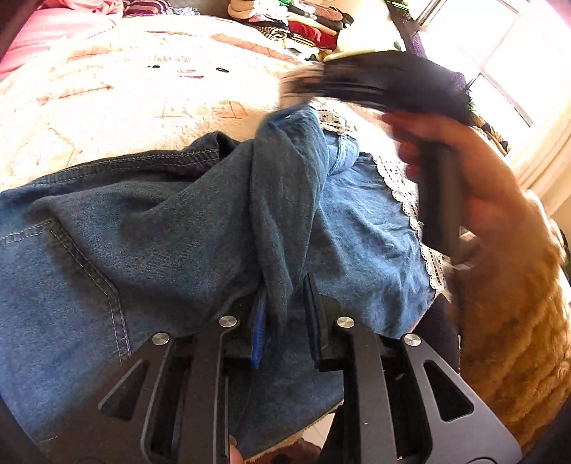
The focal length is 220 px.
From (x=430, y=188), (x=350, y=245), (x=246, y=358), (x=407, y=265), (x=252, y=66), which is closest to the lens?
(x=246, y=358)

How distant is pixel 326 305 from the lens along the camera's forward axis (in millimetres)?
93

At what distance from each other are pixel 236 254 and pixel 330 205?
102mm

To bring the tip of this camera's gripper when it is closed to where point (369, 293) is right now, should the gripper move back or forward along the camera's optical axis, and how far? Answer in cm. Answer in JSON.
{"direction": "forward", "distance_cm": 2.5}

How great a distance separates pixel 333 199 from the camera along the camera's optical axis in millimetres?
193

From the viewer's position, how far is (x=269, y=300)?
11.2 cm

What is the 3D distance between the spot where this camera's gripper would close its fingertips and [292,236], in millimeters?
30

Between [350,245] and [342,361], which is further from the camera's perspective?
[350,245]

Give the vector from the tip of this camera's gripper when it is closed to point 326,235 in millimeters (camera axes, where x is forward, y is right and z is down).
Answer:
(31, 31, -29)

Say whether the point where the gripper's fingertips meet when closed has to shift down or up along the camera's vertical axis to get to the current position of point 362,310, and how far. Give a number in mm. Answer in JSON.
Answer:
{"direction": "down", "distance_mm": 27}

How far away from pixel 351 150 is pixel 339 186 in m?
0.08

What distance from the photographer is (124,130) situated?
5.59 inches

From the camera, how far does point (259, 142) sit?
5.83 inches

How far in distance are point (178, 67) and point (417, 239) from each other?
16.44 inches

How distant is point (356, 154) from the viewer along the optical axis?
266 millimetres

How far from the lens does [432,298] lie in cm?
20.2

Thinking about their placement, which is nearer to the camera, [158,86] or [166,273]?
[166,273]

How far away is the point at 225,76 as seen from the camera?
10.85 inches

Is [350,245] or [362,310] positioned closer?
[362,310]

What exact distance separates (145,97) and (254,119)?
13.2 cm

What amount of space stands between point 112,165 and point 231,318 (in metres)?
0.12

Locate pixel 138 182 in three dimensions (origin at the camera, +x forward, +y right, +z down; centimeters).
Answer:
(10.7, -8.7, -2.7)

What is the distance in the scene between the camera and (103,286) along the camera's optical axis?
0.257 feet

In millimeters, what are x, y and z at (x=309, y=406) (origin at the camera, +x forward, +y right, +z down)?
(98, 15, 105)

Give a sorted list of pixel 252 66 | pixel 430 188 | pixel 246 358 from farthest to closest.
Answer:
pixel 252 66, pixel 430 188, pixel 246 358

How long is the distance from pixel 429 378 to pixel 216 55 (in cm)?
49.5

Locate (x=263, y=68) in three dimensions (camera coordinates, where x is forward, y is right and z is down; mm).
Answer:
(341, -41, -306)
